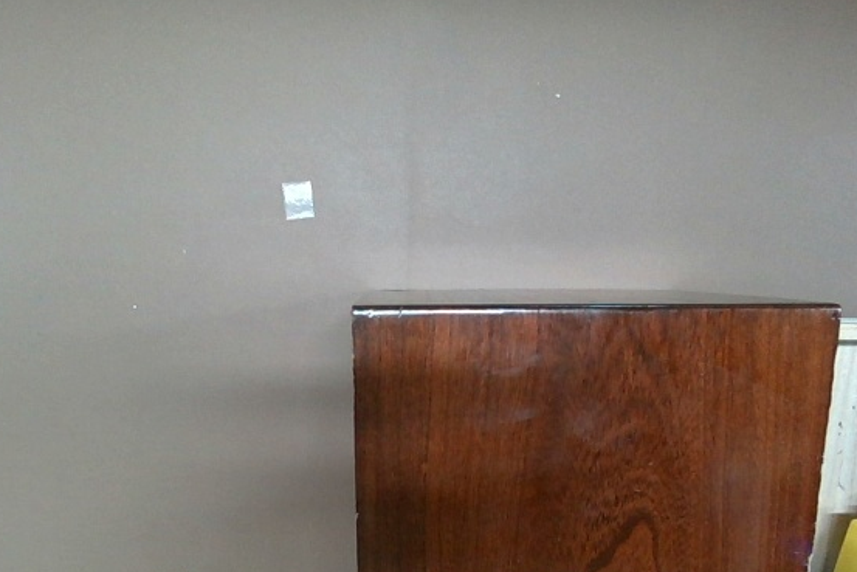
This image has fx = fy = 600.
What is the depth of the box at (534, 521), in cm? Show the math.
Physical span ≈ 25.5 cm
Opposite edges: (357, 523), (814, 520)
Span in pixels = √((814 − 357)² + (523 − 520)²) = 457 px
Depth = focal length × physical span ÷ span in pixels = 600 × 25.5 ÷ 457 = 33.5 cm
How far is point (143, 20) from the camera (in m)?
0.475
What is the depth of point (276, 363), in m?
0.524
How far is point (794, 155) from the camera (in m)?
0.502
